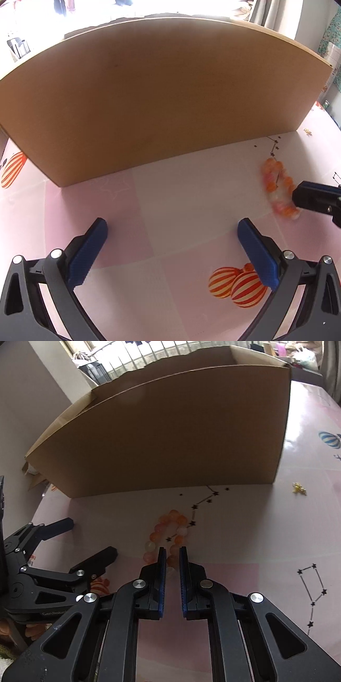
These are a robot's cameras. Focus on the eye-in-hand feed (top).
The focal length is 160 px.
**How much further from the lens than the surface at (274, 57) is the pink table located at (184, 188) in cm? Roughly is fine. Just the number.**
6

**What distance is the surface at (78, 296) from the camera at in cm? Roughly is fine. Just the number.**
8

**Tell me if the surface at (86, 171) is farther away than the surface at (178, 43). (yes/no)**
Yes.

**From where the camera stands, is the surface at (64, 162) or the surface at (156, 310) closer?**
surface at (156, 310)

**i need the depth for the surface at (200, 60)
(Unit: cm) Roughly is fine. Just the number.**
7

